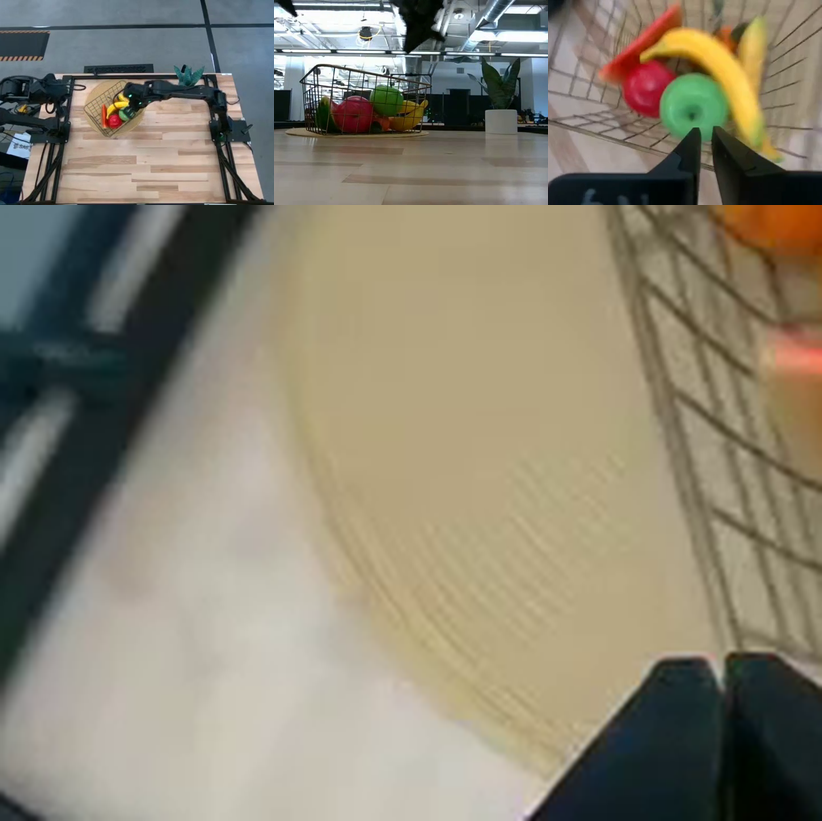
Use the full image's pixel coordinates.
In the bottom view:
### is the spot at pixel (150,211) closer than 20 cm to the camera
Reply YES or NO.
NO

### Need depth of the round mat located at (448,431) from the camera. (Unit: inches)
17.8 in

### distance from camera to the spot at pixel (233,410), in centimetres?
48.2 cm

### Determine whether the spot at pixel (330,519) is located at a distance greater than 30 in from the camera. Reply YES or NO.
NO

